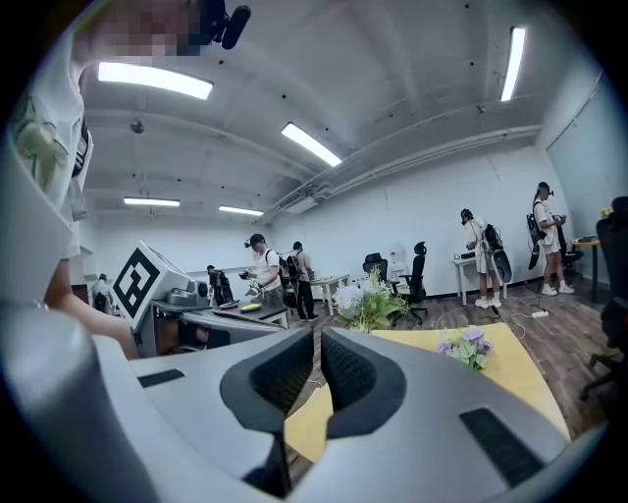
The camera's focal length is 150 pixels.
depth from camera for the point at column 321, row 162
370.0 cm
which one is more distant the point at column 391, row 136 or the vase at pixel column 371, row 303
the point at column 391, row 136
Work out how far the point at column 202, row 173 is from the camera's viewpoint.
284.5 cm
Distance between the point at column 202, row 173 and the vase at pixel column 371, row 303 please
433.0 cm
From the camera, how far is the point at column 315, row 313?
364.0 cm
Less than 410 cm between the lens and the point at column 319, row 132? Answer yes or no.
yes
